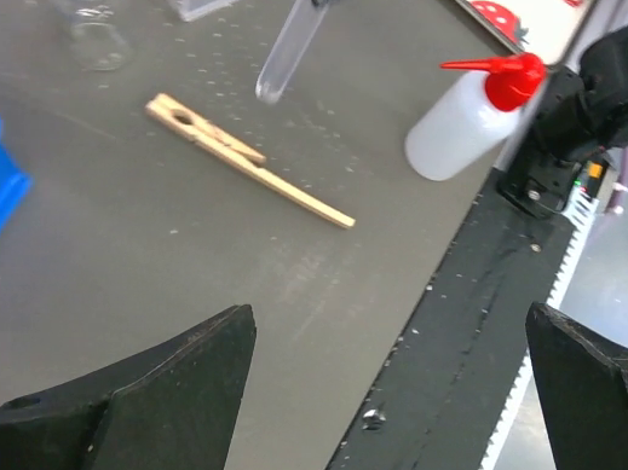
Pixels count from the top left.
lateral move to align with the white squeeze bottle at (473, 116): Right: 2.5 in
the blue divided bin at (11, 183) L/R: Left
